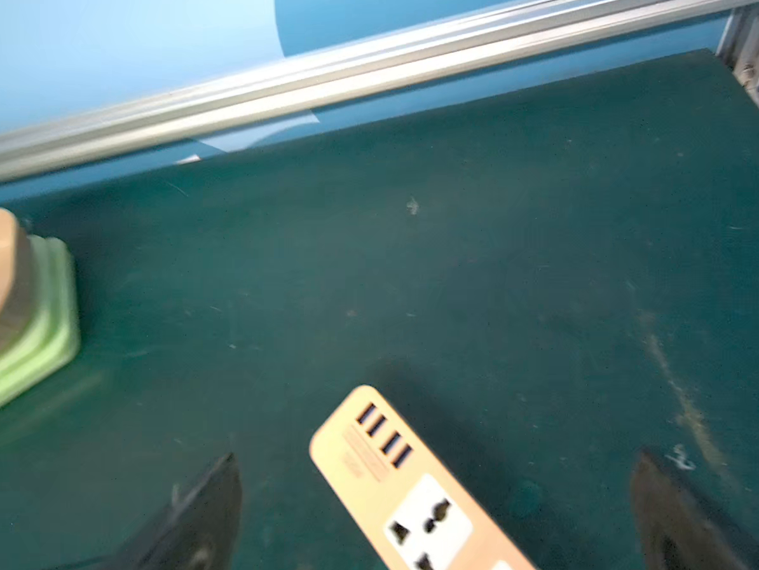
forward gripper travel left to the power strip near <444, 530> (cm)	6.8
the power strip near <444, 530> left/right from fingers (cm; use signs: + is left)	-0.7
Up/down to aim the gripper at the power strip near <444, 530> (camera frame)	down
